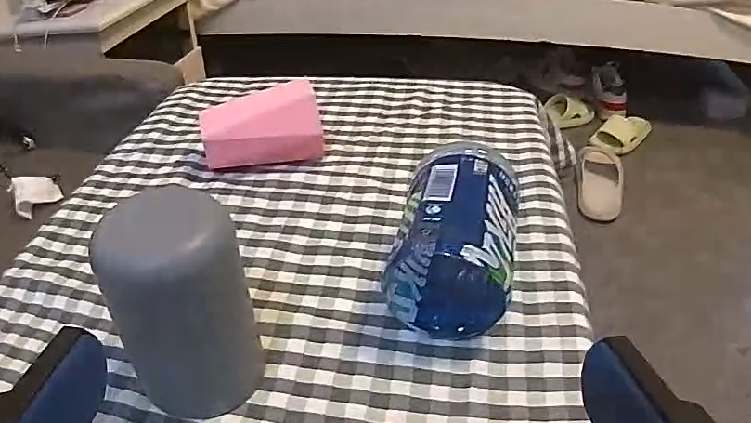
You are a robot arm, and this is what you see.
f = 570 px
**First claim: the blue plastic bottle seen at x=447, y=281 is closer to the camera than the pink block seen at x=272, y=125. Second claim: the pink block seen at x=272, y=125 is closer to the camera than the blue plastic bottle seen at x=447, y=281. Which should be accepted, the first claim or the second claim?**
the first claim

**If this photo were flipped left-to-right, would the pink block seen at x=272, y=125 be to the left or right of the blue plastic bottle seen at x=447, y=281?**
right

